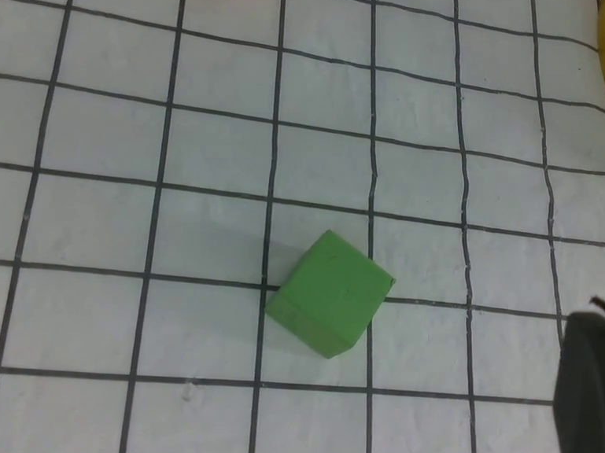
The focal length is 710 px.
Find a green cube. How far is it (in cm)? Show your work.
Position in the image: (322, 305)
Endpoints: (300, 338), (363, 254)
Size in pixels = sqrt((363 - 300)^2 + (338 - 254)^2) = 105 px
True size ≈ 4.4 cm
Distance from the camera = focal length * true size / size in pixels = 710 * 4.4 / 105 = 29.8 cm
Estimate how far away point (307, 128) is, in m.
0.34
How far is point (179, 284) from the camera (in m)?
0.30
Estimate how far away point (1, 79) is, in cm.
30.5
